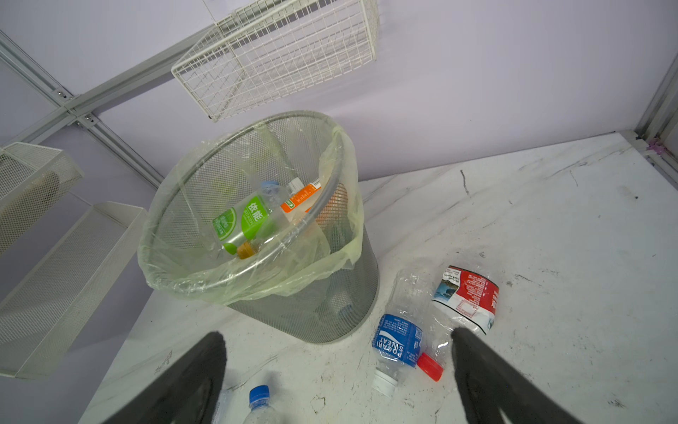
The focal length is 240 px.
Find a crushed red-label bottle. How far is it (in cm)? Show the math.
Pixel: (466, 298)
Edge pixels: (458, 314), (482, 275)
Apparent size = √((482 − 458)² + (314 − 275)²) = 46 px
Real size ≈ 6.2 cm
Distance = focal length × real size ÷ apparent size = 240 × 6.2 ÷ 46 = 32.3 cm
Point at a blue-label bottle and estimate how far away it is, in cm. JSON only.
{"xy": [397, 341], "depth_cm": 32.4}
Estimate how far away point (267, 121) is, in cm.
37.2
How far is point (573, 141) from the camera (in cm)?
47.7
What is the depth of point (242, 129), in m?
0.378
